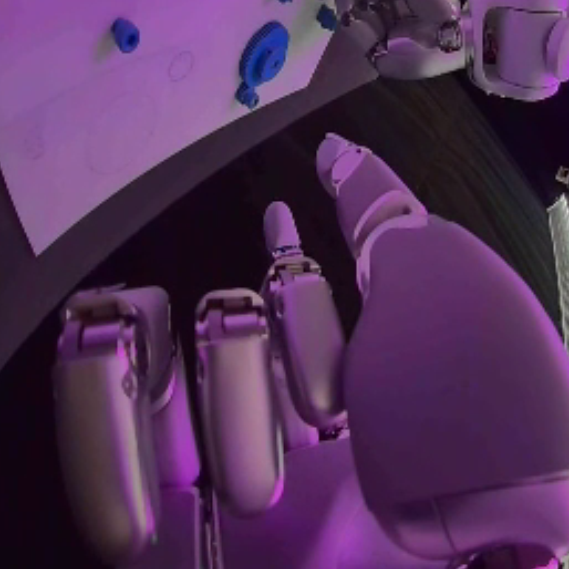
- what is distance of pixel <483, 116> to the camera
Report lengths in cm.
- 197.0 cm from the camera.
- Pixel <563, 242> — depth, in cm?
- 167.7 cm or so.
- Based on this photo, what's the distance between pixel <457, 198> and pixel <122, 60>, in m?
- That's roughly 1.587 m.
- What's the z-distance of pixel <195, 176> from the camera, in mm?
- I'd say 370 mm.
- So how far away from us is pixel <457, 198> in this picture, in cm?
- 135.7 cm from the camera.
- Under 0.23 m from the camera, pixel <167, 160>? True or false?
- false
